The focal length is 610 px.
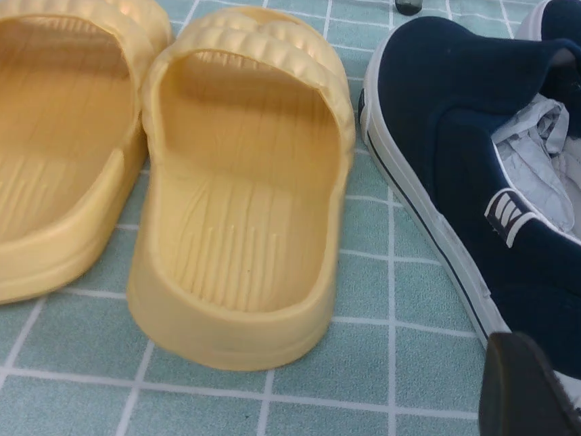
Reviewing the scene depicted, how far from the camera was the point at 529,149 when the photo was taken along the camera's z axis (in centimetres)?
26.2

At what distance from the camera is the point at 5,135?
0.312 metres

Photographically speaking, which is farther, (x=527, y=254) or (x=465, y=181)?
(x=465, y=181)

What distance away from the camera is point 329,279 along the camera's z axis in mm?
242

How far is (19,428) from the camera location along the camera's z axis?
218 mm

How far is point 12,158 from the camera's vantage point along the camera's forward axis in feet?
0.985

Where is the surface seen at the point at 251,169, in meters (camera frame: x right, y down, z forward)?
(-0.019, -0.024, 0.304)

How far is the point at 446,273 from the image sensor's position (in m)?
0.279

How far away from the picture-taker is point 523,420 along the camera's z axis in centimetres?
8.4

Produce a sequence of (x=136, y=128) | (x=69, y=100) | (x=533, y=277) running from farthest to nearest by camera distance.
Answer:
(x=69, y=100)
(x=136, y=128)
(x=533, y=277)

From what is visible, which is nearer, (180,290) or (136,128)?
(180,290)

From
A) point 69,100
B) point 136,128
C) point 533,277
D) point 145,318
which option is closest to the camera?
point 533,277

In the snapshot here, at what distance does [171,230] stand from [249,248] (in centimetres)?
3.3

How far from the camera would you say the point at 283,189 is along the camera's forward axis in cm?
29.4

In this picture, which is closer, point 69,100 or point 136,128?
point 136,128

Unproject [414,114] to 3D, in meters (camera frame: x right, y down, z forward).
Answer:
(0.058, -0.049, 0.284)

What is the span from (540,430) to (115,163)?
23.6 cm

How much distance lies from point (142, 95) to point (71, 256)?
80 mm

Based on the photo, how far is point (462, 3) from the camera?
1.628 feet

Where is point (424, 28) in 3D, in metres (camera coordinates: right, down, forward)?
(0.067, -0.096, 0.305)

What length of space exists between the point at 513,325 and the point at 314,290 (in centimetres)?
7.6

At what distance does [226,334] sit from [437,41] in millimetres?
173

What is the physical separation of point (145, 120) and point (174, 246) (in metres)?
0.065
